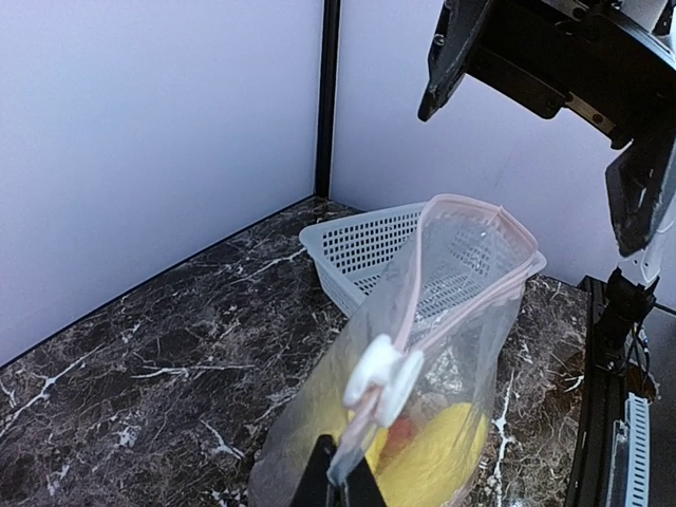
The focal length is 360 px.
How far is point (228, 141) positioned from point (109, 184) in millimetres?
265

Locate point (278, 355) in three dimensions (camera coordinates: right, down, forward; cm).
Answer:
(-6.9, 13.6, 47.7)

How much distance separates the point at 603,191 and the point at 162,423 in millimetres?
864

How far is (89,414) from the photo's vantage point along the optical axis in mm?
352

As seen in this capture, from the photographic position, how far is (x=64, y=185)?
43.7cm

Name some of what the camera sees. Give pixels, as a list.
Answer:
- white slider (382, 378)
- zipper (416, 273)

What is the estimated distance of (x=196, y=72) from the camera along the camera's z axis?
56.5 centimetres

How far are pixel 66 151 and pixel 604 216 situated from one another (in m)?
0.992

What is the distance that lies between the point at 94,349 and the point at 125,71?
42.6 cm

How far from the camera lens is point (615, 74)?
0.370 ft

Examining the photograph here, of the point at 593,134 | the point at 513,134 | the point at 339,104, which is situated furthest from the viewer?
the point at 339,104

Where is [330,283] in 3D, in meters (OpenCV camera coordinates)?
(0.001, 0.042, 0.537)

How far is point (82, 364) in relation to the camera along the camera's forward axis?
41.6 cm

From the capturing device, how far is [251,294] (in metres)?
0.586

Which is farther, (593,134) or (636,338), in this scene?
(593,134)

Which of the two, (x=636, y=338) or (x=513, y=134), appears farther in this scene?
(x=513, y=134)

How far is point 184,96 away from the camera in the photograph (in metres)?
0.565

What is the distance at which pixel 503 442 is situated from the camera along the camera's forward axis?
0.361m
